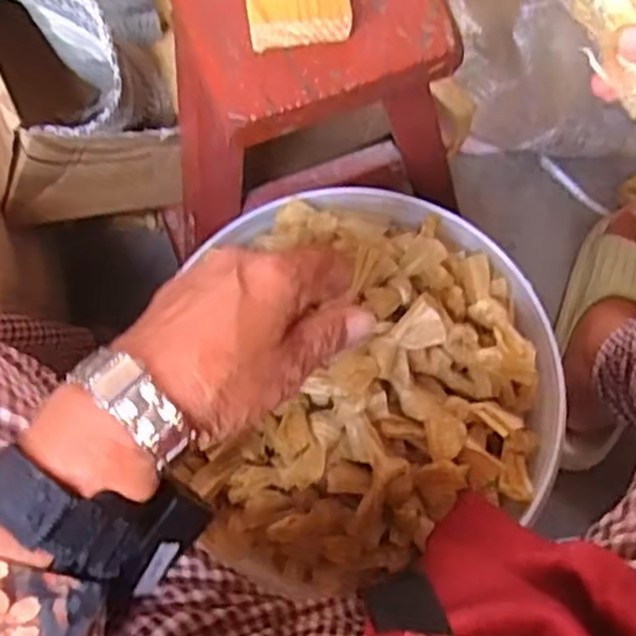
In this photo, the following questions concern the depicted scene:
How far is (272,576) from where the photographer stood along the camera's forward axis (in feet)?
1.603

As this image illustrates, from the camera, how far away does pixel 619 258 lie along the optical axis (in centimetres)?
71.1

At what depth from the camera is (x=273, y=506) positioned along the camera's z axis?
46.6 cm

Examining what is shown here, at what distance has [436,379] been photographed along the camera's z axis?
481 millimetres

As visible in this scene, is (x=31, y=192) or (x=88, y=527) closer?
(x=88, y=527)

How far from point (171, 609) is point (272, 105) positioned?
231mm

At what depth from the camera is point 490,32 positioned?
71.7cm

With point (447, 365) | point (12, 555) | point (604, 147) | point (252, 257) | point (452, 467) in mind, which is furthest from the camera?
point (604, 147)

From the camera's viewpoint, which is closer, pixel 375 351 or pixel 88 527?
pixel 88 527

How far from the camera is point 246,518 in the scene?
456 millimetres

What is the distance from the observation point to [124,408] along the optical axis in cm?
27.7

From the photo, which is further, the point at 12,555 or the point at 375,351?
the point at 375,351

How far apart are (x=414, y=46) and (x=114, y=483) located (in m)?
0.226

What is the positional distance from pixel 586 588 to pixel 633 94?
23.5 cm

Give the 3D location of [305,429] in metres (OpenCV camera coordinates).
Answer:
(-0.007, 0.060, 0.427)

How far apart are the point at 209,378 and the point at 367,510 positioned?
185mm

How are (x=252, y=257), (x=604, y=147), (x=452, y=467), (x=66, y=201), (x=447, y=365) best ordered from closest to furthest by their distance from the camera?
(x=252, y=257) → (x=452, y=467) → (x=447, y=365) → (x=66, y=201) → (x=604, y=147)

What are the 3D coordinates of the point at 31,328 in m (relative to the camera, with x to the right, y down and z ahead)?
(-0.184, 0.007, 0.501)

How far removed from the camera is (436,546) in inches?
16.31

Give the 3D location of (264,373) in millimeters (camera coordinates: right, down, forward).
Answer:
(-21, 21, 305)

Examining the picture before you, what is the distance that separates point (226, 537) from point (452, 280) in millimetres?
212

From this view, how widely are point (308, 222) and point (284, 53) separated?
6.21 inches

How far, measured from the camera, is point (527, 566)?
387mm
